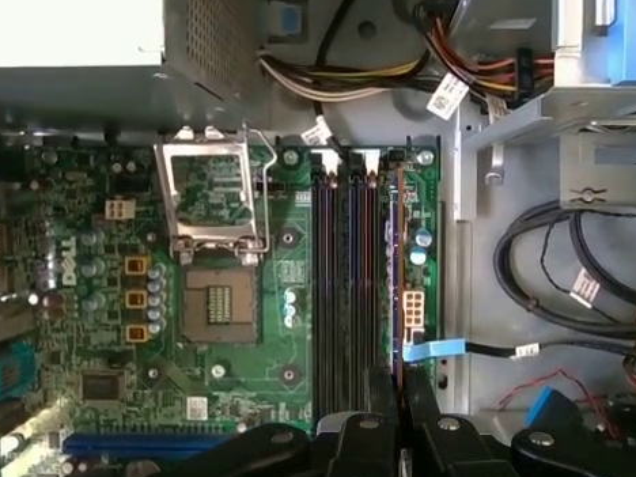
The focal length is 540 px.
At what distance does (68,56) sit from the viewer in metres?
0.151

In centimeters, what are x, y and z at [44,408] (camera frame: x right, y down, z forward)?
(-15.3, 9.5, 31.5)

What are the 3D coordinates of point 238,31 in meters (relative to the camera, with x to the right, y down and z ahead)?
(-0.034, -0.089, 0.230)

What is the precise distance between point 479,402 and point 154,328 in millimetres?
186

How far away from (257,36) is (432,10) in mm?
89

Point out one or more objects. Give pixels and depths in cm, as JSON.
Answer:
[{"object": "green motherboard", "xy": [102, 333], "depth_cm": 30.8}]

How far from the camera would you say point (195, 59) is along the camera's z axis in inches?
6.82

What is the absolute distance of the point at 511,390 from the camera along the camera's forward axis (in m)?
0.301

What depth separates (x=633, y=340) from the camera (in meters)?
0.286

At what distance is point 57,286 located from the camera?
308mm

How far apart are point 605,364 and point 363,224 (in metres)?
0.159

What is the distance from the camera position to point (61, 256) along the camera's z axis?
0.307 metres

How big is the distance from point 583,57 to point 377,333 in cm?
18.6

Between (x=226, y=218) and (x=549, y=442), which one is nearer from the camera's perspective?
(x=549, y=442)

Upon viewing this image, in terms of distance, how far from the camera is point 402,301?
10.98 inches

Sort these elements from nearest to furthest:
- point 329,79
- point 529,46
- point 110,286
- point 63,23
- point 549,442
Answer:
point 549,442 < point 63,23 < point 529,46 < point 329,79 < point 110,286

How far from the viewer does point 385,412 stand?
130 mm

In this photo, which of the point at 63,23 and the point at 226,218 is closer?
the point at 63,23
